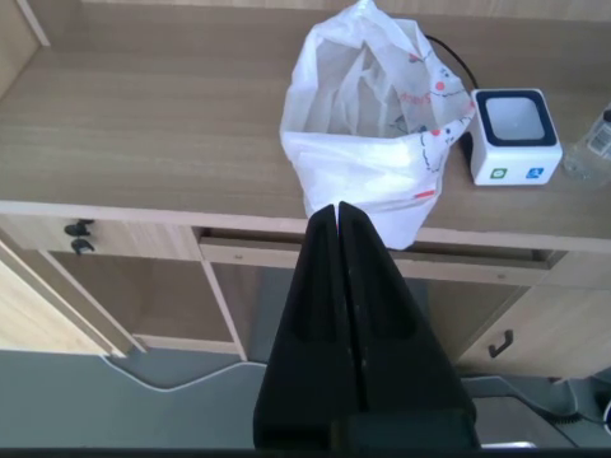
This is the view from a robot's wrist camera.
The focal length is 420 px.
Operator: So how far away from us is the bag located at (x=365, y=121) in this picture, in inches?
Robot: Roughly 20.3 inches.
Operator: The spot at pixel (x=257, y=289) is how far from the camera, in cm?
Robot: Roughly 103.8 centimetres.
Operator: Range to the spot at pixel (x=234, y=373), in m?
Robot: Roughly 0.975 metres.
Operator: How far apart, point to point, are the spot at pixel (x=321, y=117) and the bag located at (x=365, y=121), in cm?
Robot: Roughly 5.6 centimetres.
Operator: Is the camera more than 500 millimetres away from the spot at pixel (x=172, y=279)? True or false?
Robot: True.
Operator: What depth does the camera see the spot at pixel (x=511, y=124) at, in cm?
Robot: Roughly 44.9 centimetres.
